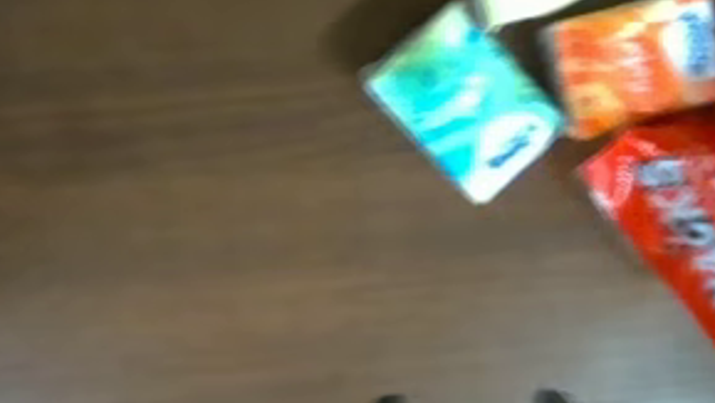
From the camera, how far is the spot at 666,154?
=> 328 mm.
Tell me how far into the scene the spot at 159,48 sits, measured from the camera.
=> 351 mm.
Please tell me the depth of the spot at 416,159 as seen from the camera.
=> 367 mm.
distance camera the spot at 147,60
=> 351 mm.
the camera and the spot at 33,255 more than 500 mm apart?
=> No.
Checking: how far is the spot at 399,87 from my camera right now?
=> 333 mm.
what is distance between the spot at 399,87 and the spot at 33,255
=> 169 mm.
